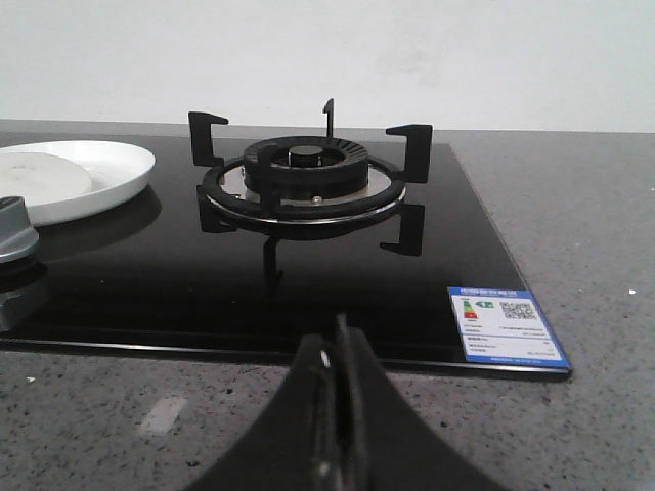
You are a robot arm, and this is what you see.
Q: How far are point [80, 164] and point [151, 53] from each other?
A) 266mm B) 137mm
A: A) 266mm
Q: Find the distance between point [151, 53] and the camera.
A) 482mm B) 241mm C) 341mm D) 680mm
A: D) 680mm
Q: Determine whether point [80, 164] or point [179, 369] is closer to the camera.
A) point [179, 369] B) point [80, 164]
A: A) point [179, 369]
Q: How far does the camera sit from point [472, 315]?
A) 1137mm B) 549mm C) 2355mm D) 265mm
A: D) 265mm
